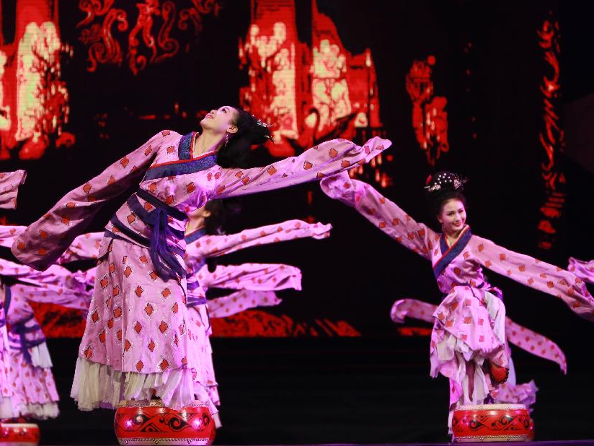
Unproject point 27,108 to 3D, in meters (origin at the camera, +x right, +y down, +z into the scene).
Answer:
(-1.71, -0.72, 11.90)

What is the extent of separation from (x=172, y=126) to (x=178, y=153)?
529 cm

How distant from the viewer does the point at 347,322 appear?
11707 mm

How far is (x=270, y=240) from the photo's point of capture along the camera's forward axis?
9654 mm

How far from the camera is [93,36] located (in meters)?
12.0

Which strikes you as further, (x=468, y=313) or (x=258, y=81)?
(x=258, y=81)

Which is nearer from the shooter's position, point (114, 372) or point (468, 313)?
point (114, 372)

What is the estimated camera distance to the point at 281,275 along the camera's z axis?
34.1 ft

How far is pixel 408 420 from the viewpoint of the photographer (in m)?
10.6

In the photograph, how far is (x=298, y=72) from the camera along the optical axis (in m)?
12.0

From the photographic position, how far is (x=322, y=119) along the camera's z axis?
11933 millimetres

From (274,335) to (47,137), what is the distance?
1896 millimetres

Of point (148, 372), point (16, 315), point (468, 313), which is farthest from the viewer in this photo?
point (16, 315)

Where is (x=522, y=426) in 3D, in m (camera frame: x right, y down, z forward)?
(0.95, 0.85, 7.89)

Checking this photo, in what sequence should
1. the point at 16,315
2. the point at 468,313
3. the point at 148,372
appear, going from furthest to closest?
1. the point at 16,315
2. the point at 468,313
3. the point at 148,372

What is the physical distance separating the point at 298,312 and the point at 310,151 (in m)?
5.36

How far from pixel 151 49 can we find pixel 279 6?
0.87 metres

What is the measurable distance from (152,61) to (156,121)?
413 mm

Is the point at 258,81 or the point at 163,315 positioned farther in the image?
the point at 258,81

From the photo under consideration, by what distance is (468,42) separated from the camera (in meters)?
12.1

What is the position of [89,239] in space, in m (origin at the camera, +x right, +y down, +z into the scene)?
(-0.97, 0.08, 8.80)

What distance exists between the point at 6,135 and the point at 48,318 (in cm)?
119

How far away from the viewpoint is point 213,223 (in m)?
10.2
